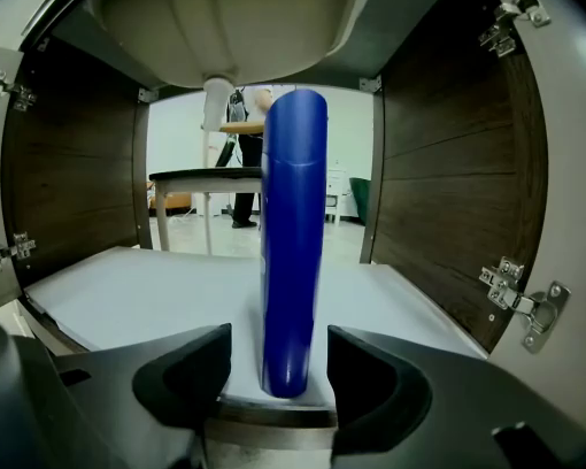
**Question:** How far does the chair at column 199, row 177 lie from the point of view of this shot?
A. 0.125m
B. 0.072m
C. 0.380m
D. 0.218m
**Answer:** C. 0.380m

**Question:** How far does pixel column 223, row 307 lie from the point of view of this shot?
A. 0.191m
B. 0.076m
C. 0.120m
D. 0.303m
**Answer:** A. 0.191m

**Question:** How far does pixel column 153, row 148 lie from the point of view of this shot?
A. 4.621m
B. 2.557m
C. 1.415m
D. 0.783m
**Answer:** B. 2.557m

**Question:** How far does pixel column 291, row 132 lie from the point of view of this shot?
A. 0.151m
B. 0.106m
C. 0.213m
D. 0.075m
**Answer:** D. 0.075m

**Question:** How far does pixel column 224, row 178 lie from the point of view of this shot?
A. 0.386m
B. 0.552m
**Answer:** A. 0.386m

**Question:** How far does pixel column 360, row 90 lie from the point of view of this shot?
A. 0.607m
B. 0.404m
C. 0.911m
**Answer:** B. 0.404m

